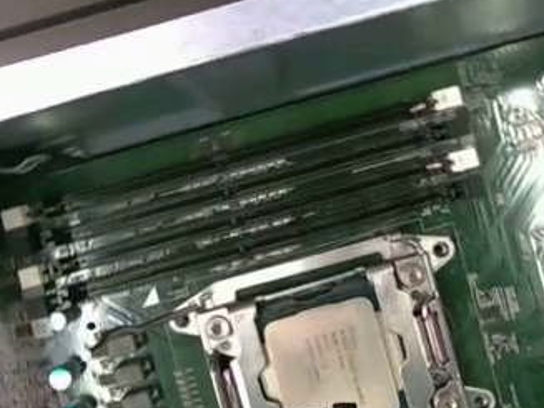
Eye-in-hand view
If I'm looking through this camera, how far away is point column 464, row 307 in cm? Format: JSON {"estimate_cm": 23.2}
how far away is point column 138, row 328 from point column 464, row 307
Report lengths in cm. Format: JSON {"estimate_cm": 11.5}
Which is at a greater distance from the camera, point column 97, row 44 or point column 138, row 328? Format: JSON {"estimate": "point column 138, row 328"}
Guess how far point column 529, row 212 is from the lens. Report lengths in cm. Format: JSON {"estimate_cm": 22.9}
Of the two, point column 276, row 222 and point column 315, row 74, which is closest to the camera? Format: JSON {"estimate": "point column 315, row 74"}
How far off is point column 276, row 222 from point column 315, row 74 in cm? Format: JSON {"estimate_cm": 5.9}
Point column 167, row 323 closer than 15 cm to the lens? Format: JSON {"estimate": false}
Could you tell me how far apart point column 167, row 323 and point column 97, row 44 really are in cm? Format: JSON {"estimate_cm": 16.5}
